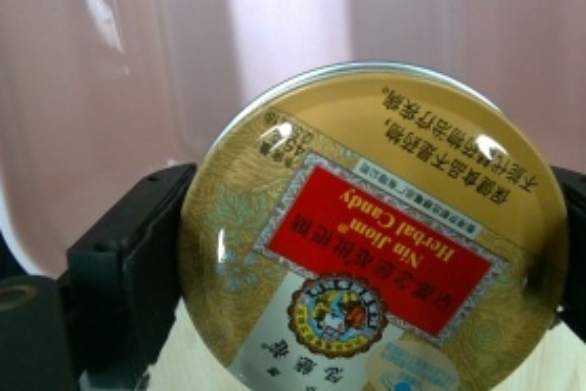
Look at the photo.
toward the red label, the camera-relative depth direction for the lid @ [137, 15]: closer
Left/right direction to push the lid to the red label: right.
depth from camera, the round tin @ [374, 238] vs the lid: closer
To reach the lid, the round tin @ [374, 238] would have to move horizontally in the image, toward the left.
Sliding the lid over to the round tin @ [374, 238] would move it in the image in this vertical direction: down.
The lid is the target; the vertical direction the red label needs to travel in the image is up.
